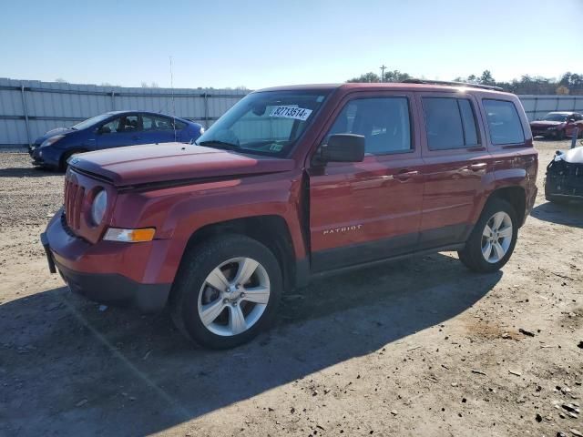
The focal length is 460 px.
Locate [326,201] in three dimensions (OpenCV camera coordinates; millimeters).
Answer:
(281, -135, 3709)

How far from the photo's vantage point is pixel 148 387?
303 cm

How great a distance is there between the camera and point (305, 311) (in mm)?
4199

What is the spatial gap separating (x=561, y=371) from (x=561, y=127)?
26.3 meters

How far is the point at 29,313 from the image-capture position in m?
3.99

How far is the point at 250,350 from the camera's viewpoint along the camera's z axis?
352 centimetres

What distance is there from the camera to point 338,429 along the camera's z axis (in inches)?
106

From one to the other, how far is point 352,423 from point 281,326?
4.25 ft

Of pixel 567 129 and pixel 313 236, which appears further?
pixel 567 129

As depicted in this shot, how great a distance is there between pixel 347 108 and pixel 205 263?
1.76 m

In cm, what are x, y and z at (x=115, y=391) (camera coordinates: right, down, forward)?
(-113, 112, 298)

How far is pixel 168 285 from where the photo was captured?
3125 millimetres

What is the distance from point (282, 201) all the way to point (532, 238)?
16.2 ft

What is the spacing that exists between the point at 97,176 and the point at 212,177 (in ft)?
2.62

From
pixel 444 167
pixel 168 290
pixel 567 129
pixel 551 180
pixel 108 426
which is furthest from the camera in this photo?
pixel 567 129

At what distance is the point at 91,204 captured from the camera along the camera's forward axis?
3.20 meters

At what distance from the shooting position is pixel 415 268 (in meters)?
5.41

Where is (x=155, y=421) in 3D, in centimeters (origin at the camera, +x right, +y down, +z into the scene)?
(-80, 119, 271)

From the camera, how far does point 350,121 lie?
391 cm

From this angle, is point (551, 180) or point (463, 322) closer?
point (463, 322)

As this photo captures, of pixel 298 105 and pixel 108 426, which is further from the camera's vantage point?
pixel 298 105

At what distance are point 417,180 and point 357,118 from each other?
0.82 m

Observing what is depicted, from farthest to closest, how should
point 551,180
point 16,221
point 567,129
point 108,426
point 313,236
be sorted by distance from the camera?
point 567,129 → point 551,180 → point 16,221 → point 313,236 → point 108,426
